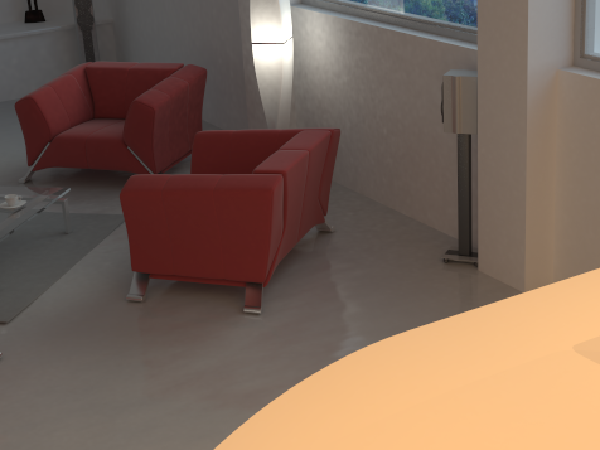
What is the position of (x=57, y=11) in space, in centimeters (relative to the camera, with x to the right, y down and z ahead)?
(-251, -220, 1157)

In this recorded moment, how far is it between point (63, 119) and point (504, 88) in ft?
12.4

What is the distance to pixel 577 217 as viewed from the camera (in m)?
5.84

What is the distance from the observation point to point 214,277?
6127mm

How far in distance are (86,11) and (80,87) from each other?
7.80 feet

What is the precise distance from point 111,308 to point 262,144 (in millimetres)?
1375

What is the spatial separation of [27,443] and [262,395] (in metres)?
1.07

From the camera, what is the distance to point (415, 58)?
268 inches

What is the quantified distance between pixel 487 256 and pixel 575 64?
1.19 meters

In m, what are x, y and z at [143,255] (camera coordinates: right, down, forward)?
(-0.88, 0.17, 6.25)

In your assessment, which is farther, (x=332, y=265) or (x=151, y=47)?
(x=151, y=47)

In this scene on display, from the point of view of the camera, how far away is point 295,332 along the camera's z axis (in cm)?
577

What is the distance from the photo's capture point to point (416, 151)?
7.01 m

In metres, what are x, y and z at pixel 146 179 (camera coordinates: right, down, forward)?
(-0.84, -0.25, 6.11)

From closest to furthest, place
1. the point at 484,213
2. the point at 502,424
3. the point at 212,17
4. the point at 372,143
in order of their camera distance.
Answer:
the point at 502,424
the point at 484,213
the point at 372,143
the point at 212,17

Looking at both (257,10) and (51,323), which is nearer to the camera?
(51,323)

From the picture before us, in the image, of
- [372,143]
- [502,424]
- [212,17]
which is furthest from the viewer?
[212,17]

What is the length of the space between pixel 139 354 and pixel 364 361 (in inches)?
158

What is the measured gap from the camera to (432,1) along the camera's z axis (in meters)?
6.73

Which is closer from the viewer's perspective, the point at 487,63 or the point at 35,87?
the point at 487,63

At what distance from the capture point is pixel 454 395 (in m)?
1.62

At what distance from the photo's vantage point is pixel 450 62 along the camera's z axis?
21.3 feet

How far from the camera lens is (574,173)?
5788 millimetres
